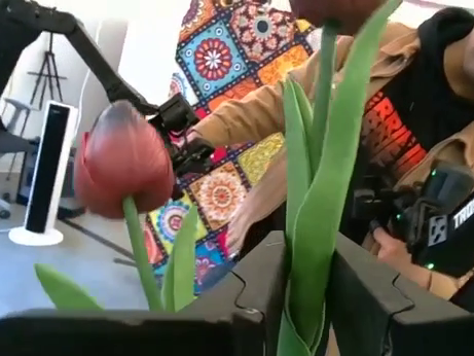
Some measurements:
Quick check: is the red tulip @ x=114, y=144 left or right of the hand in the frame?
Answer: Left.
In the camera view, which way is the long leaf @ x=320, y=210 from the red tulip @ x=114, y=144: left or right?
Answer: Right.
In screen terms, is the red tulip @ x=114, y=144 up or down from the long leaf @ x=320, y=210?
Answer: Up.
